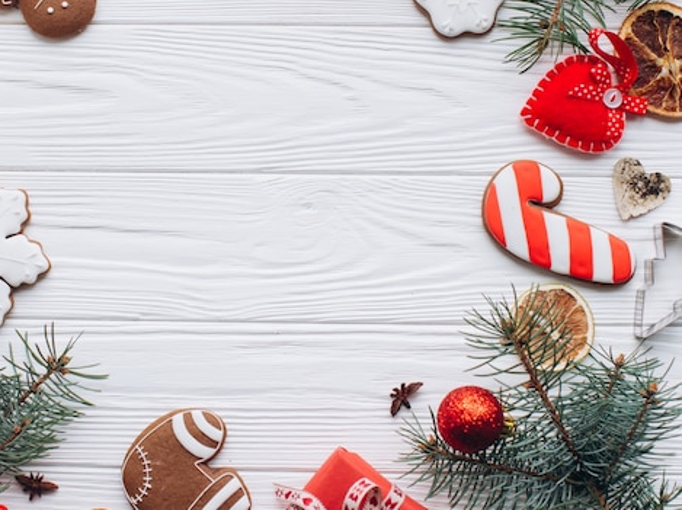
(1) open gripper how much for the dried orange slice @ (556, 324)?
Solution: 5.0 centimetres
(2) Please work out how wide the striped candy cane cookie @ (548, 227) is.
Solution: 5.3 centimetres
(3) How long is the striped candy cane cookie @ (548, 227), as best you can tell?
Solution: 10.1 centimetres
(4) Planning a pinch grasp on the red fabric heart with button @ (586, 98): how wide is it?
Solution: 5.9 centimetres
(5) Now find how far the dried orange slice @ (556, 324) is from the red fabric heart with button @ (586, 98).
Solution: 13.9 centimetres
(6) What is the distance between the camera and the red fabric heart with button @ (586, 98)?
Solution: 80.8 centimetres
